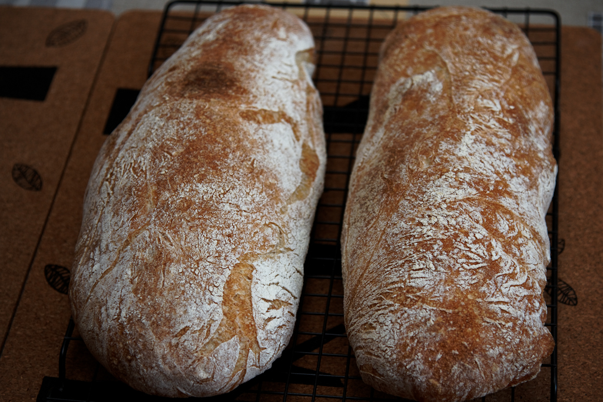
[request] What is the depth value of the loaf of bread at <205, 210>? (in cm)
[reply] about 48.4 centimetres
